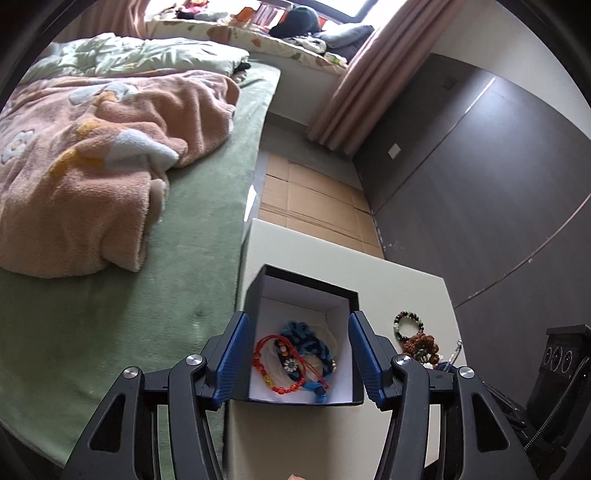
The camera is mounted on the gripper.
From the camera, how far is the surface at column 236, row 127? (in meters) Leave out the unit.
0.42
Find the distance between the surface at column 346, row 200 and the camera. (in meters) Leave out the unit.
1.32
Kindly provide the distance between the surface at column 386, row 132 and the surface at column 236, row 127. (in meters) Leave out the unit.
1.34
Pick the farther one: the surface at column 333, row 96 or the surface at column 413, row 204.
surface at column 333, row 96
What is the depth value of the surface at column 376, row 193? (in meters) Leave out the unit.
1.34
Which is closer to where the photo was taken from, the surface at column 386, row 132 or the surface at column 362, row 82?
surface at column 362, row 82
